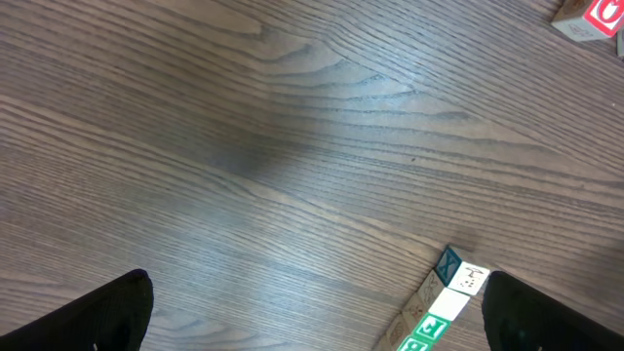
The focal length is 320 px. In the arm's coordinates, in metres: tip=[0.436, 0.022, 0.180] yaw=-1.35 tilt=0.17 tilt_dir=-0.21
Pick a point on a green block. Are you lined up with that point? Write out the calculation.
Green block: at (430, 331)
Where the gripper would land: (296, 152)
Gap right in the picture ≈ 0.127 m
Gap up in the picture ≈ -0.170 m
Picture right, in the arm's axes = (cos(yaw), sin(yaw)) = (cos(-1.35), sin(-1.35)) = (0.219, -0.976)
Picture up, in the arm's axes = (-sin(yaw), cos(yaw)) = (0.976, 0.219)
Move = gap right × picture right + gap up × picture up = 0.127 × (0.219, -0.976) + (-0.170) × (0.976, 0.219) = (-0.138, -0.161) m
New position = tip + move = (0.436, 0.022) + (-0.138, -0.161) = (0.298, -0.139) m
Distance to move = √((-0.138)² + (-0.161)²) = 0.212 m
Lined up (within 0.02 m)? 0.212 ≥ 0.02, so no
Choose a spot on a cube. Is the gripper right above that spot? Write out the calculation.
Cube: at (462, 274)
Where the gripper would land: (296, 152)
Gap right in the picture ≈ 0.148 m
Gap up in the picture ≈ -0.107 m
Picture right, in the arm's axes = (cos(yaw), sin(yaw)) = (cos(-1.35), sin(-1.35)) = (0.219, -0.976)
Picture up, in the arm's axes = (-sin(yaw), cos(yaw)) = (0.976, 0.219)
Move = gap right × picture right + gap up × picture up = 0.148 × (0.219, -0.976) + (-0.107) × (0.976, 0.219) = (-0.072, -0.168) m
New position = tip + move = (0.436, 0.022) + (-0.072, -0.168) = (0.364, -0.146) m
Distance to move = √((-0.072)² + (-0.168)²) = 0.183 m
Lined up (within 0.02 m)? 0.183 ≥ 0.02, so no
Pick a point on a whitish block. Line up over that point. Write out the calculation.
Whitish block: at (445, 301)
Where the gripper would land: (296, 152)
Gap right in the picture ≈ 0.136 m
Gap up in the picture ≈ -0.136 m
Picture right, in the arm's axes = (cos(yaw), sin(yaw)) = (cos(-1.35), sin(-1.35)) = (0.219, -0.976)
Picture up, in the arm's axes = (-sin(yaw), cos(yaw)) = (0.976, 0.219)
Move = gap right × picture right + gap up × picture up = 0.136 × (0.219, -0.976) + (-0.136) × (0.976, 0.219) = (-0.103, -0.163) m
New position = tip + move = (0.436, 0.022) + (-0.103, -0.163) = (0.333, -0.141) m
Distance to move = √((-0.103)² + (-0.163)²) = 0.193 m
Lined up to begin with (within 0.02 m)? 0.193 ≥ 0.02, so no
